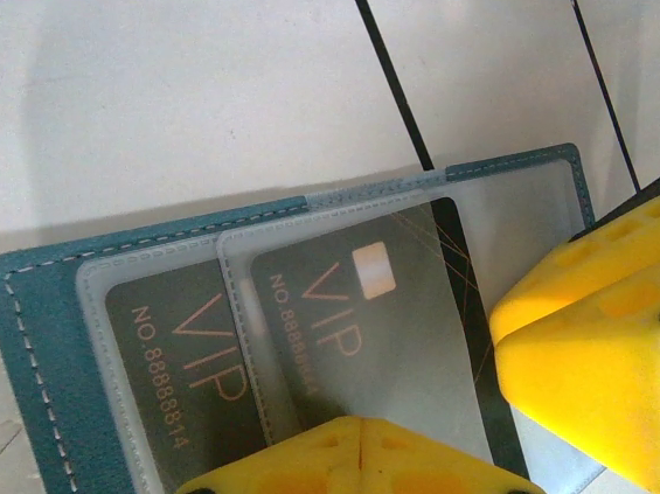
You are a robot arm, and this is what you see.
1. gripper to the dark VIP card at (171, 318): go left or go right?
Left
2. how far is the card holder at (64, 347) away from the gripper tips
5.6 cm
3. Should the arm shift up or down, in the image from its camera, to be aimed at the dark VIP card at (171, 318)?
Up
